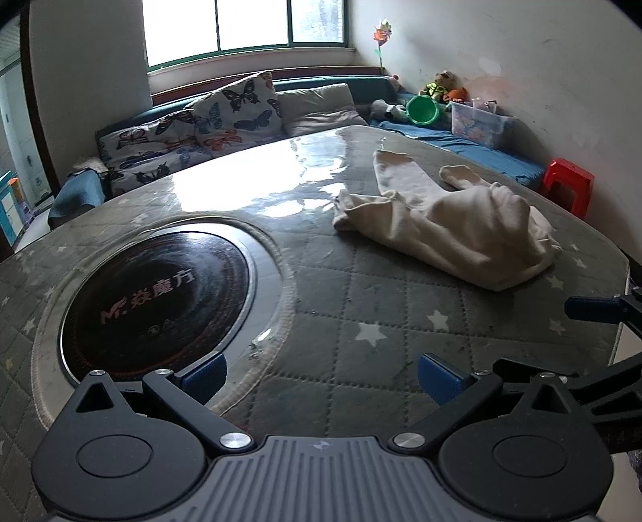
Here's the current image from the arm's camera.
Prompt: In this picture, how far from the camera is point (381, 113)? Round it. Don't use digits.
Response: one hundred ninety-seven centimetres

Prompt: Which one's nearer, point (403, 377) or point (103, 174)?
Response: point (403, 377)

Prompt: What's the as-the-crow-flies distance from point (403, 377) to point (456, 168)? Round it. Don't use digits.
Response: thirty-eight centimetres

